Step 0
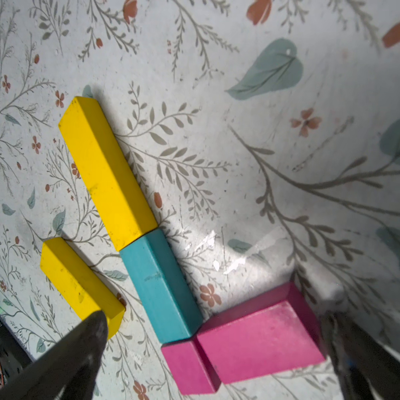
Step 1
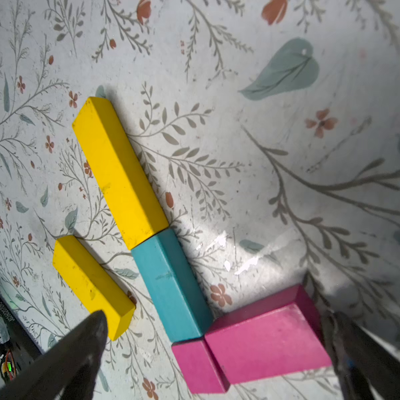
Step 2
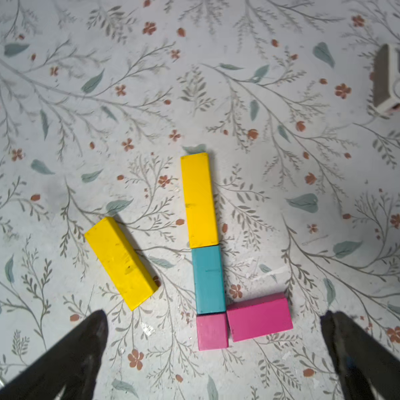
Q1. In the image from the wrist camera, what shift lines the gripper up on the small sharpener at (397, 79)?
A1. 0.173 m right and 0.086 m up

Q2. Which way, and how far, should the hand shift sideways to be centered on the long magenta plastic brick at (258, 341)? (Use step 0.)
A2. 0.017 m right

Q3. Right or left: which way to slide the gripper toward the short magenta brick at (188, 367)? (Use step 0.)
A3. left

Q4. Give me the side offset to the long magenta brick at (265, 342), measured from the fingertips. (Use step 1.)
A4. 0.020 m right

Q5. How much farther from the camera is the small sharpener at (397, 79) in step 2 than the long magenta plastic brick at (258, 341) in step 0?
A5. 0.116 m

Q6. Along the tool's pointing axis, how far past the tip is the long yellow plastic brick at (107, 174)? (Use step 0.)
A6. roughly 0.063 m

